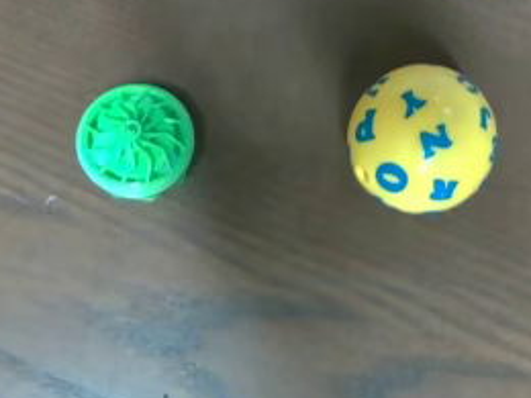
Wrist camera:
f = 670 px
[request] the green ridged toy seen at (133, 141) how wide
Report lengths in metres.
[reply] 0.052 m
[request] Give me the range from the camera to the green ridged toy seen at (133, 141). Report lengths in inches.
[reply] 11.4 in
